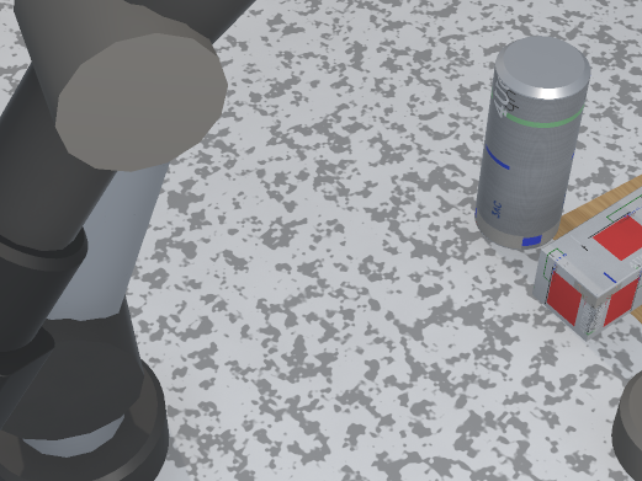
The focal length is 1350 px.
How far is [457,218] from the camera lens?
0.865m

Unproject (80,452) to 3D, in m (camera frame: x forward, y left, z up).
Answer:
(0.702, 0.125, -0.110)

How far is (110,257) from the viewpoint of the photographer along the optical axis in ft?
1.970

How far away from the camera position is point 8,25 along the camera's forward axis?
3.246ft

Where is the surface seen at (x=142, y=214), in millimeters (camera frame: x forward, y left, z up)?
(593, 78, 11)

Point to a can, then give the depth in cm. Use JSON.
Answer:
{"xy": [530, 140], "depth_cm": 77.3}

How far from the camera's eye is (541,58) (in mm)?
764

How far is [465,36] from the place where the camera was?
3.230 ft

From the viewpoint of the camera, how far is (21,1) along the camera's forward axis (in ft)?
1.404

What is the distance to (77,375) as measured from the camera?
634 mm

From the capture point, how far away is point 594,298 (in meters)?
0.772

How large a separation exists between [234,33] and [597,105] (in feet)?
0.863

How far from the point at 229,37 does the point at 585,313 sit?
1.146 ft
